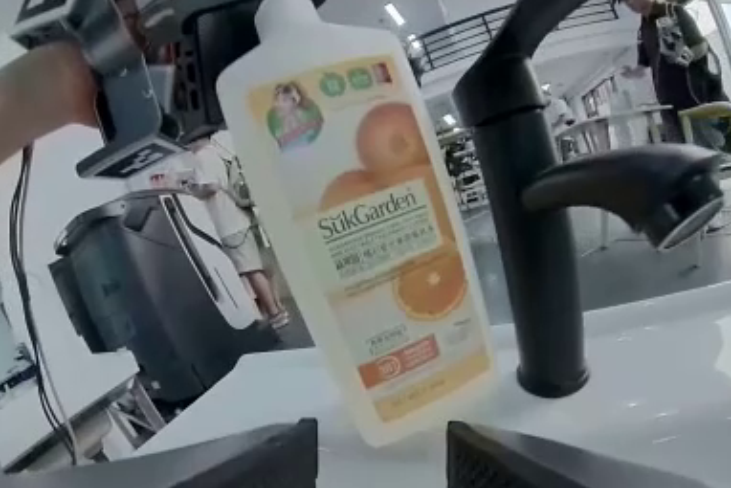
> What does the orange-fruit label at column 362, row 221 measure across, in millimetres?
74 mm
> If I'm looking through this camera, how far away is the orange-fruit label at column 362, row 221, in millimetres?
135 mm
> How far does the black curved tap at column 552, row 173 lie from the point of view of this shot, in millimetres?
101 mm
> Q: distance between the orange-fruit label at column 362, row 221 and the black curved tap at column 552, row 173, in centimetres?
8.5 cm
